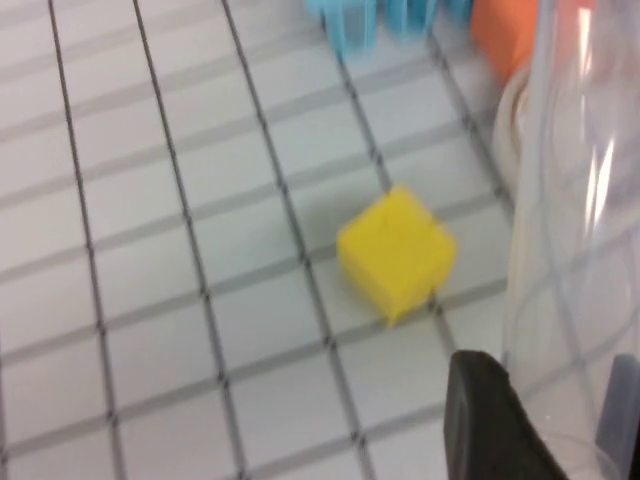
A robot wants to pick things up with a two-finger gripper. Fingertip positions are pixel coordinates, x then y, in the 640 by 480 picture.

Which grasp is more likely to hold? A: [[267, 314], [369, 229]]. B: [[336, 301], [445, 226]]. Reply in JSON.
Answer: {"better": "B", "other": "finger_hits_object"}

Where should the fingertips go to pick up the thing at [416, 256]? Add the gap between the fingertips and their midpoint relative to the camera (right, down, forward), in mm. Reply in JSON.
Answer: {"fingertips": [[340, 306], [445, 225]], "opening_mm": 59, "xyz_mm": [32, 8, 263]}

